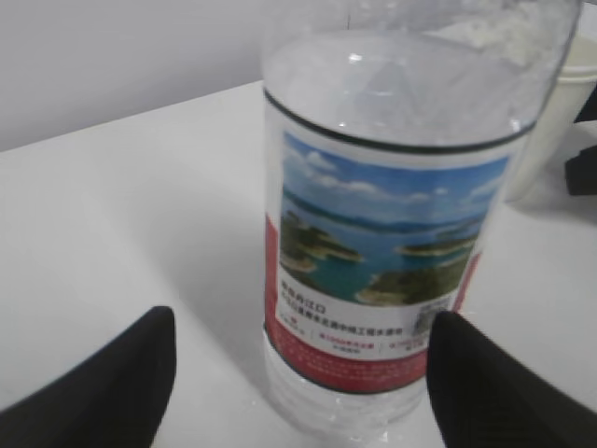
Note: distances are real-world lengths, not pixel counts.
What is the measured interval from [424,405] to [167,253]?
13.7cm

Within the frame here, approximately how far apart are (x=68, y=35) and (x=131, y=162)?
93mm

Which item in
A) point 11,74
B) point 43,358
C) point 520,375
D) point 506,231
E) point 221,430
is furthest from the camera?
point 11,74

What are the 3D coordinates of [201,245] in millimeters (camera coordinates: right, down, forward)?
(-50, 19, 237)

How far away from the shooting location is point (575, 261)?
0.773ft

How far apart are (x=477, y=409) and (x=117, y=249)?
19.0 centimetres

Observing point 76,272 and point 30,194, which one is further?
point 30,194

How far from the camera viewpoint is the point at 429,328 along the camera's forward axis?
0.121 m

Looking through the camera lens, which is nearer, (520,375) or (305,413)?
(520,375)

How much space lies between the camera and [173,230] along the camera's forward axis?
24.5 centimetres

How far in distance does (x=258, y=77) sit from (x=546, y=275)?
299 mm

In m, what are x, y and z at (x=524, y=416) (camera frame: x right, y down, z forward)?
(0.037, 0.034, 0.076)

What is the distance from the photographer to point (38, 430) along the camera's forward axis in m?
0.067

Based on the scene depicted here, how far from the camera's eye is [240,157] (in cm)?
30.5

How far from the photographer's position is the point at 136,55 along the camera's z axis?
33.8cm

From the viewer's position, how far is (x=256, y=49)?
0.408 metres

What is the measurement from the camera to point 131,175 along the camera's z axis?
0.930 feet
